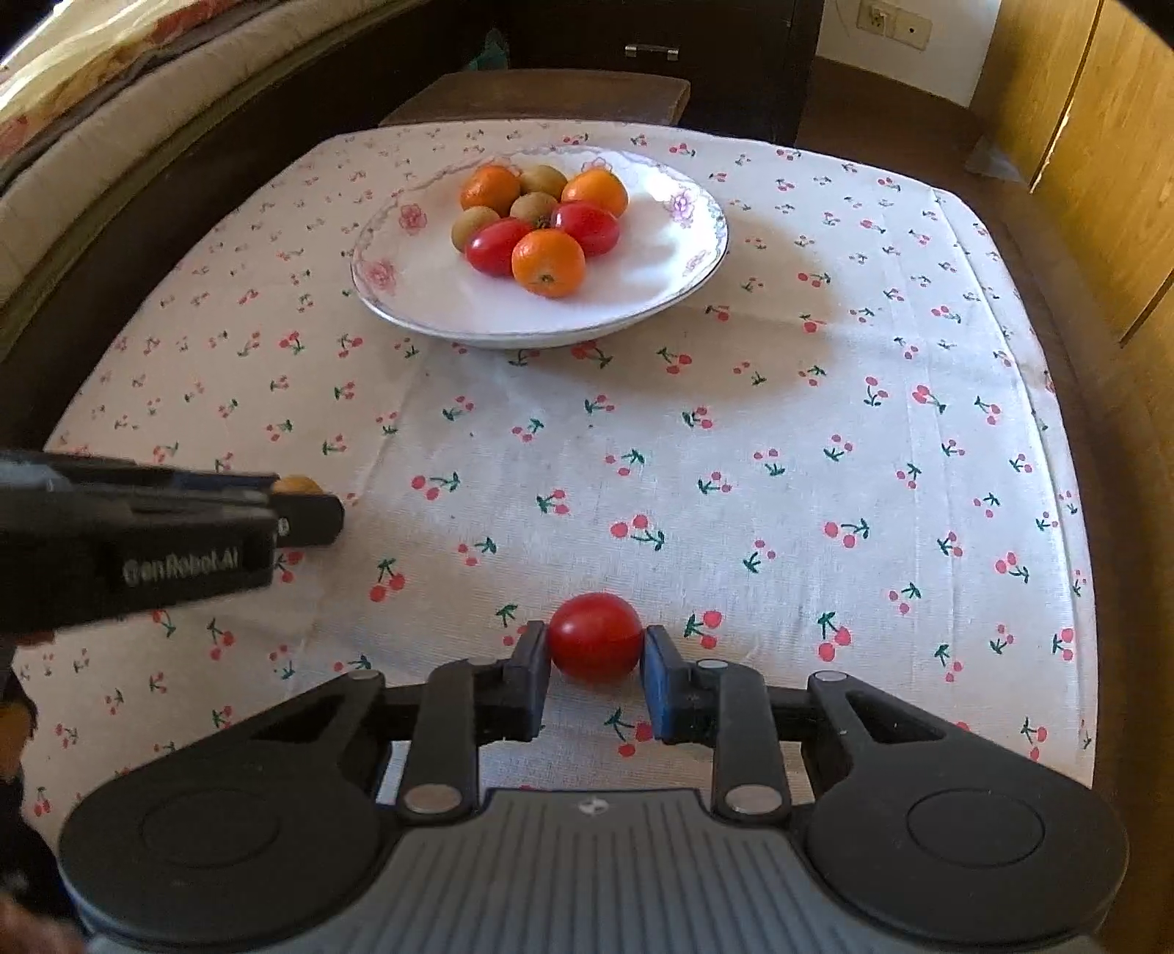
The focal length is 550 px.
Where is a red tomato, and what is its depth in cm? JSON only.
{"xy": [596, 634], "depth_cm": 13.5}
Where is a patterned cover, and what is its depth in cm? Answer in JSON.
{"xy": [821, 461], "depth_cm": 20.8}
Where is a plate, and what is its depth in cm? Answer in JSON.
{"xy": [409, 273], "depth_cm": 25.3}
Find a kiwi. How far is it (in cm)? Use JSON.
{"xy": [478, 216], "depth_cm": 25.1}
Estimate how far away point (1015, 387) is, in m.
0.219
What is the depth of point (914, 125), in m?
0.897
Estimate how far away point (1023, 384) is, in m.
0.218
